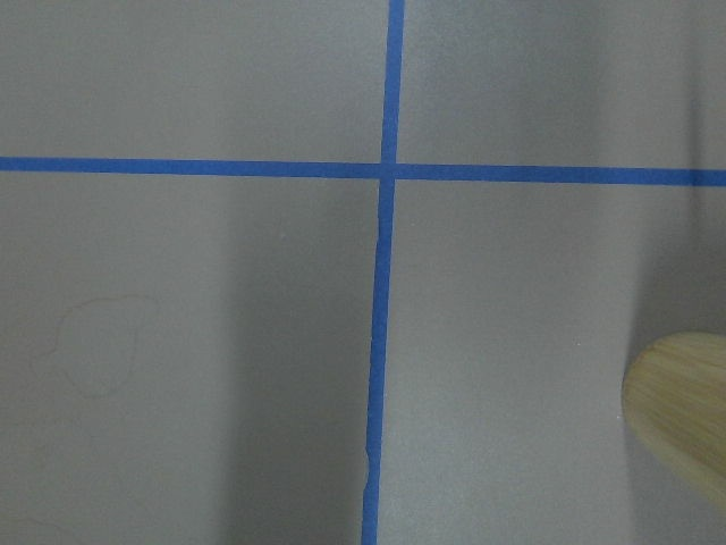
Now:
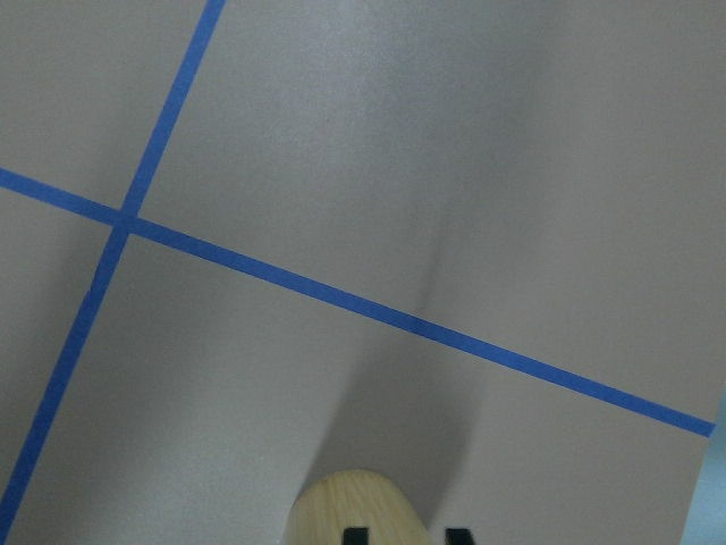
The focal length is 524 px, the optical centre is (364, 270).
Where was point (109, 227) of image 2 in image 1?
[376, 180]
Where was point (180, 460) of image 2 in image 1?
[504, 363]
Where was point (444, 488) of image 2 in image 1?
out of view
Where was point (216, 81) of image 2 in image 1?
[423, 16]
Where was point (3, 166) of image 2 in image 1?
[278, 158]
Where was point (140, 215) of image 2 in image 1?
[397, 161]
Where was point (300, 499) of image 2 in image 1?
[630, 371]
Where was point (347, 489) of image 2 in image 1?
[689, 343]
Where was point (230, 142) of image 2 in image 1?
[455, 66]
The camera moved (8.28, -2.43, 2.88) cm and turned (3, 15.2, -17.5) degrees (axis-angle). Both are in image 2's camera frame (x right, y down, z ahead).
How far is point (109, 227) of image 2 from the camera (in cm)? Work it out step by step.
Match in image 1: (376, 180)
Lens distortion: small
Without the rotation = (376, 180) rotated by (-3, -15.2, 17.5) degrees = (260, 193)
Parallax in x = 260 − 109 = 151 px
Pixels from centre = 260 − 364 = -104 px
Depth = (focal length × move right − pixels from centre × move ahead) / parallax = (524 × 8.28 − (-104) × 2.88) / 151 = (4338.72 − (-299.52)) / 151 = 4638.24 / 151 = 30.7 cm
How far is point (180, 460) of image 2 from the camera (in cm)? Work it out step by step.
Match in image 1: (504, 363)
Lens distortion: small
Without the rotation = (504, 363) rotated by (-3, -15.2, 17.5) degrees = (327, 405)
Parallax in x = 327 − 180 = 147 px
Pixels from centre = 327 − 364 = -37 px
Depth = (focal length × move right − pixels from centre × move ahead) / parallax = (524 × 8.28 − (-37) × 2.88) / 147 = (4338.72 − (-106.56)) / 147 = 4445.28 / 147 = 30.2 cm
